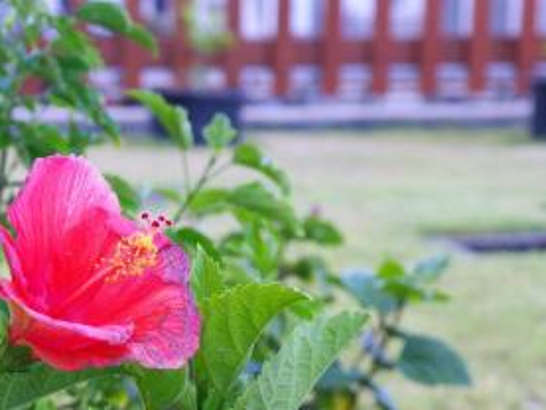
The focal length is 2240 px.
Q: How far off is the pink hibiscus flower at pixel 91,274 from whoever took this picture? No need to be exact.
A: I'd say 983 mm.
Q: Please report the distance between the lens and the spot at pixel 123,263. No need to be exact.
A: It's 972 mm away.
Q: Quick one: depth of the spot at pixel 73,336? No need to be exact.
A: It's about 946 mm away.
